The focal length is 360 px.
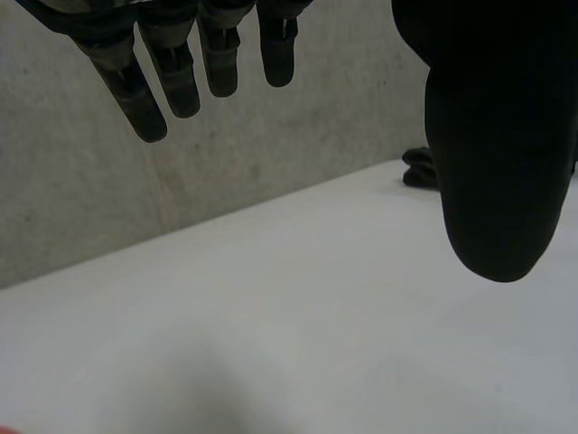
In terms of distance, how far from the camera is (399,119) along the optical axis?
39.21 inches

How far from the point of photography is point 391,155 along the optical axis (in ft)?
3.285

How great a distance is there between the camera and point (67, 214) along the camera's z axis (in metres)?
0.603

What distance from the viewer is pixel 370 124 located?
3.087ft

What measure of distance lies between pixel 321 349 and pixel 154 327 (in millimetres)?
181

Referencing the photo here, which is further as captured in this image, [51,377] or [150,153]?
[150,153]

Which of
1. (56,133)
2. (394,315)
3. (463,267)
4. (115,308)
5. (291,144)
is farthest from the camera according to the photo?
(291,144)

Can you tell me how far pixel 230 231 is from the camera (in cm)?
63.3

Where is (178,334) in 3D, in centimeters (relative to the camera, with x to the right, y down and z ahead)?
(-10.7, 11.0, 34.0)

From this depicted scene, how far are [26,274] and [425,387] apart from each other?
637mm

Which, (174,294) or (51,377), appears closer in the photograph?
(51,377)

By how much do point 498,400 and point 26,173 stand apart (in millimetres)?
676

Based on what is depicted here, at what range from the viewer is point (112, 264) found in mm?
584

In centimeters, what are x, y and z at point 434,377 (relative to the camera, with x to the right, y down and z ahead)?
(9.6, 10.4, 23.3)

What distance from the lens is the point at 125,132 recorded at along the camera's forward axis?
2.068 feet

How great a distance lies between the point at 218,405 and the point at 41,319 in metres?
0.313

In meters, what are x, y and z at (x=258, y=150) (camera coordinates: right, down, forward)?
(-0.068, -0.152, 0.778)

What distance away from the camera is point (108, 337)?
358 mm

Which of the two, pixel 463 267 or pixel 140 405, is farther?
pixel 463 267

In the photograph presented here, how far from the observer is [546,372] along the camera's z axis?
0.221m

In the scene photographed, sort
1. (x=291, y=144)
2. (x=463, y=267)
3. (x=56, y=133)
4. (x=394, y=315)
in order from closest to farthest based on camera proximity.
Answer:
1. (x=394, y=315)
2. (x=463, y=267)
3. (x=56, y=133)
4. (x=291, y=144)

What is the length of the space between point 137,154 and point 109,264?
205 mm

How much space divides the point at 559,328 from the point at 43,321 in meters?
0.521
